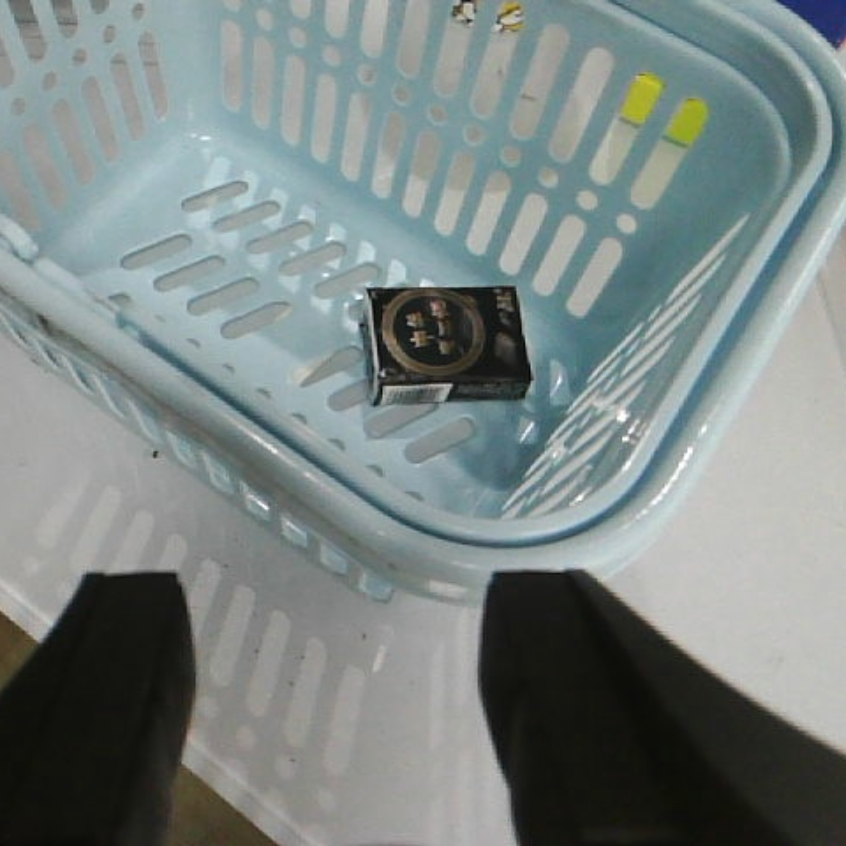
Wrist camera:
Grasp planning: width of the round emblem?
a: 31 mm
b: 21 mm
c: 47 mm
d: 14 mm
c: 47 mm
